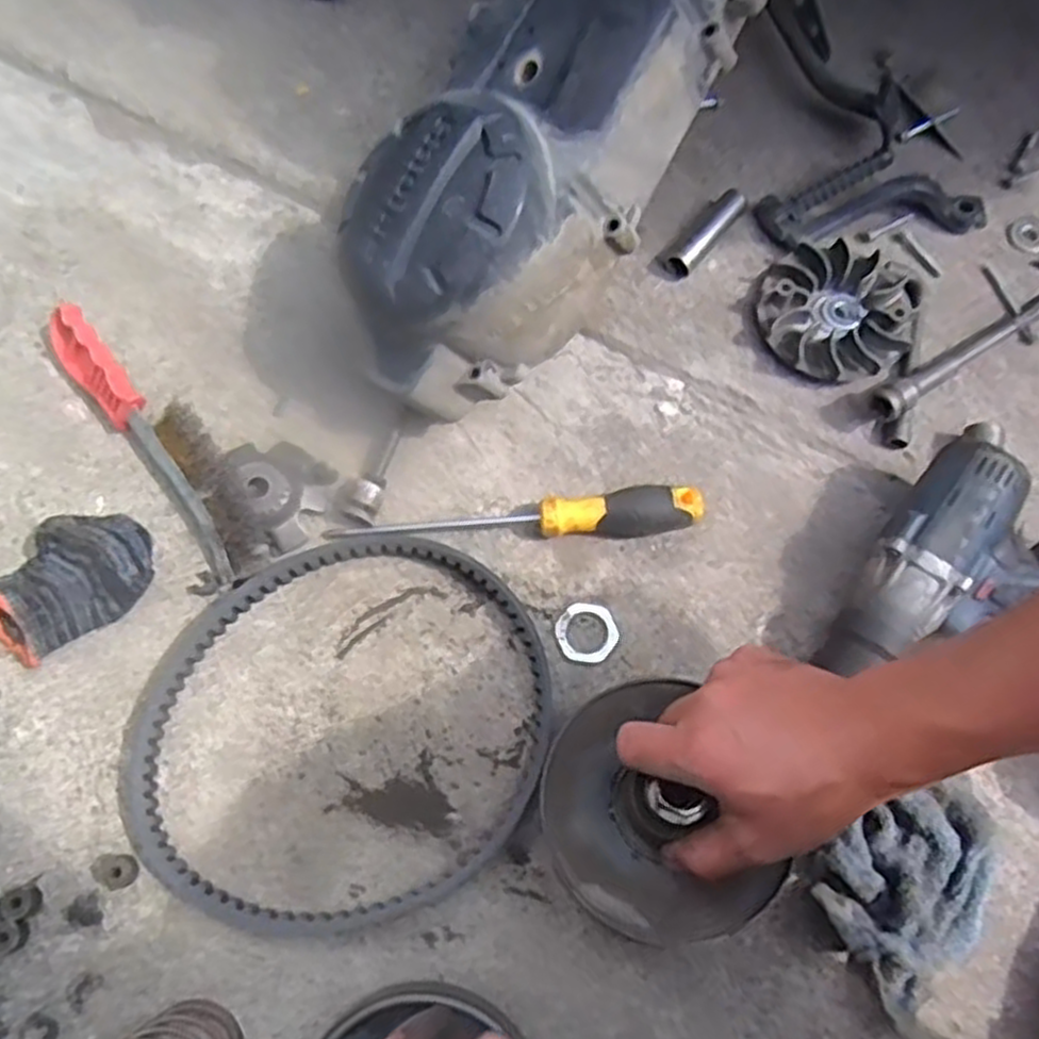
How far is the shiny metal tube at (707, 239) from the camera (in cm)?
63.6
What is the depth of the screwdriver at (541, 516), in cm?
55.3
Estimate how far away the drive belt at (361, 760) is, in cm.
52.0
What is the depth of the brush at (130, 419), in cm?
56.3
